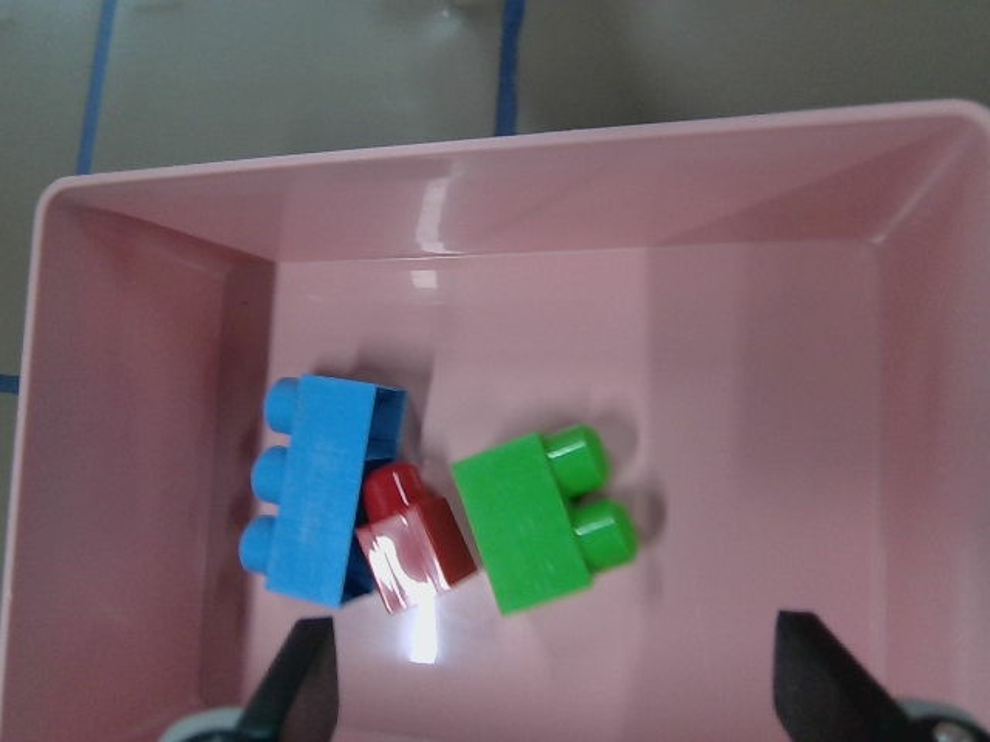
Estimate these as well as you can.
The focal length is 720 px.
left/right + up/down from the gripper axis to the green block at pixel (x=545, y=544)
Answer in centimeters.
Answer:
1 centimeter right, 2 centimeters down
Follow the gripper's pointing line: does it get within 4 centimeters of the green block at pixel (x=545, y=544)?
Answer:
yes
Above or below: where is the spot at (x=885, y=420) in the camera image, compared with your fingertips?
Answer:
above
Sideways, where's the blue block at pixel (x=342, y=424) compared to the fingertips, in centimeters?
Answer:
8 centimeters left
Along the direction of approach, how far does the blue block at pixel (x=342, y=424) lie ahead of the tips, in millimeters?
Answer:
147 millimeters
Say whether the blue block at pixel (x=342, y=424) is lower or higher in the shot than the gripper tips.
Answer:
higher
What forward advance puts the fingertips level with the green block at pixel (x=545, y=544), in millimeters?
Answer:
115 millimeters
